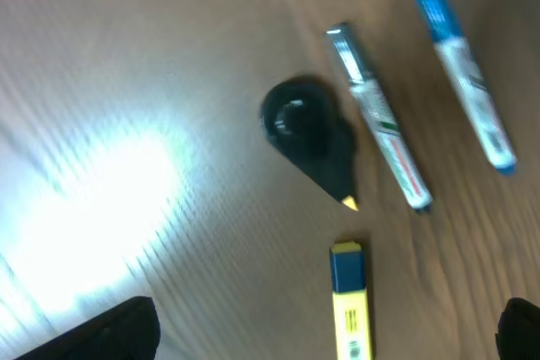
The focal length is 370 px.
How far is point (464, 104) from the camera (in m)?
0.251
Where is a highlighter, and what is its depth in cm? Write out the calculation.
Location: (350, 289)
Opposite edges: (334, 313), (368, 310)
Apparent span = √((368 − 334)² + (313 − 310)²) = 34 px
Physical span ≈ 2.5 cm
Distance from the camera = focal length × physical span ÷ apparent span = 370 × 2.5 ÷ 34 = 27.2 cm
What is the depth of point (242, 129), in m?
0.248
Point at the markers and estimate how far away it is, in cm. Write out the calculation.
Location: (379, 130)
Opposite edges: (335, 25), (424, 211)
Apparent span = √((424 − 335)² + (211 − 25)²) = 206 px
Physical span ≈ 13.9 cm
Distance from the camera = focal length × physical span ÷ apparent span = 370 × 13.9 ÷ 206 = 25.0 cm
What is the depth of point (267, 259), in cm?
27.2
